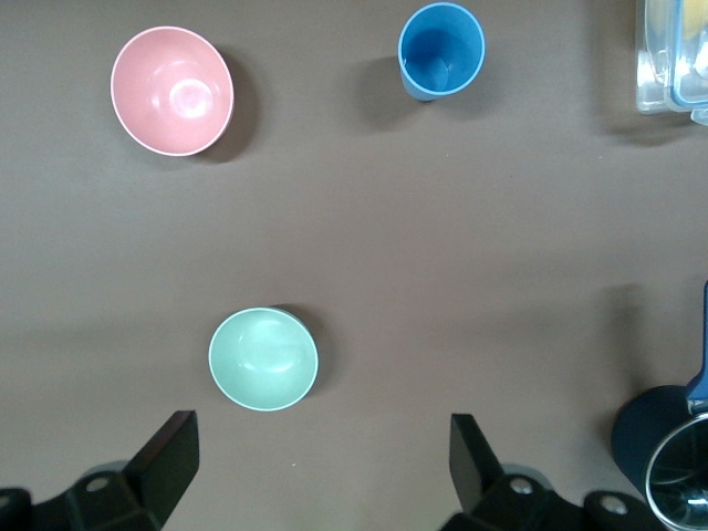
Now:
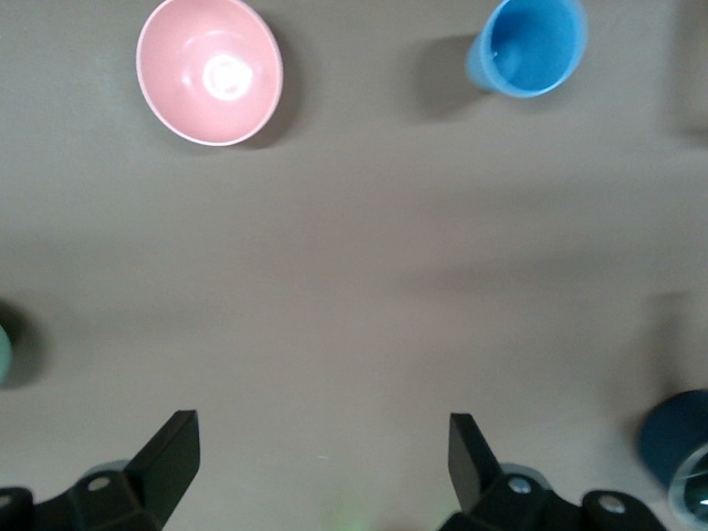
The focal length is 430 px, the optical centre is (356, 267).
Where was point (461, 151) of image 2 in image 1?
[405, 156]
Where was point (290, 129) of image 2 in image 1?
[249, 144]
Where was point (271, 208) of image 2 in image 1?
[234, 216]
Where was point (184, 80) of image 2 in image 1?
[153, 103]
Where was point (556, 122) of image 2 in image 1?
[490, 126]
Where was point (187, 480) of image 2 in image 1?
on the gripper
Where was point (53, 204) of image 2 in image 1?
[41, 219]
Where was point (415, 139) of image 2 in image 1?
[361, 148]
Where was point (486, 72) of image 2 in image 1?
[409, 79]
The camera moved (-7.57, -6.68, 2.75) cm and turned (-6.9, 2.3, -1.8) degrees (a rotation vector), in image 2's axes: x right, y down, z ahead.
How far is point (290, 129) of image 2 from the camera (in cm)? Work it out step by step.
Match in image 1: (249, 144)
Lens distortion: small
With the camera's turn undone = (249, 144) rotated by (6.9, -2.3, 1.8) degrees = (230, 80)
Disparity in x = 230 − 290 = -60 px
Pixels from centre = 230 − 356 = -126 px
Depth = (focal length × move right − pixels from centre × move ahead) / disparity = (430 × (-7.57) − (-126) × 2.75) / (-60) = (-3255.1 − (-346.5)) / (-60) = -2908.6 / (-60) = 48.5 cm
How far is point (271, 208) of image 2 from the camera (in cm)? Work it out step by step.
Match in image 1: (234, 216)
Lens distortion: small
With the camera's turn undone = (234, 216) rotated by (6.9, -2.3, 1.8) degrees = (215, 157)
Disparity in x = 215 − 271 = -56 px
Pixels from centre = 215 − 356 = -141 px
Depth = (focal length × move right − pixels from centre × move ahead) / disparity = (430 × (-7.57) − (-141) × 2.75) / (-56) = (-3255.1 − (-387.75)) / (-56) = -2867.35 / (-56) = 51.2 cm
